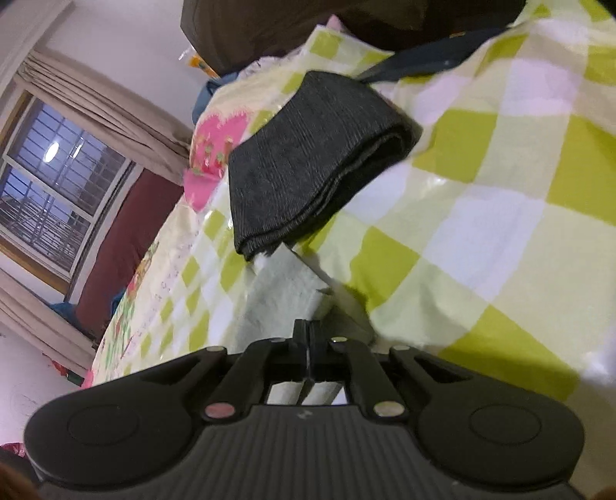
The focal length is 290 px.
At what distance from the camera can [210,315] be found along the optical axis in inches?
14.29

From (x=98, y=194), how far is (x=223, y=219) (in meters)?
2.289

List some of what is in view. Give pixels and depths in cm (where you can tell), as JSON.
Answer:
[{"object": "dark garment", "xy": [308, 154], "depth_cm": 29.6}, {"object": "window", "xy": [50, 172]}, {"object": "pale pants", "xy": [280, 296]}]

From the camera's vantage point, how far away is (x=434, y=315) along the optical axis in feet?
0.440

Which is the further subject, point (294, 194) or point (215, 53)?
point (215, 53)

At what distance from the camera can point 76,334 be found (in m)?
1.928

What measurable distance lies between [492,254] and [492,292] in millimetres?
19

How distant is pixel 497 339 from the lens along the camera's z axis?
0.100 meters

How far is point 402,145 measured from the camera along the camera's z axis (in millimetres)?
224

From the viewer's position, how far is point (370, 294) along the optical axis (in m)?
0.180

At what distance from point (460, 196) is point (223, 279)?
1.008 feet

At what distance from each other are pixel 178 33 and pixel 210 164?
2044 millimetres

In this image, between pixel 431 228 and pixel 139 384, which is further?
pixel 431 228

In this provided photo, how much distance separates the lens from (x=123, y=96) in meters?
1.658

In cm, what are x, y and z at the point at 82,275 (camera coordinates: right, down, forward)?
(-204.0, 13.4, 201.5)

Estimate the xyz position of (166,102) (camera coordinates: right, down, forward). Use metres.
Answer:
(-1.149, -1.300, 1.891)

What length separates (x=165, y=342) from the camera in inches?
18.80
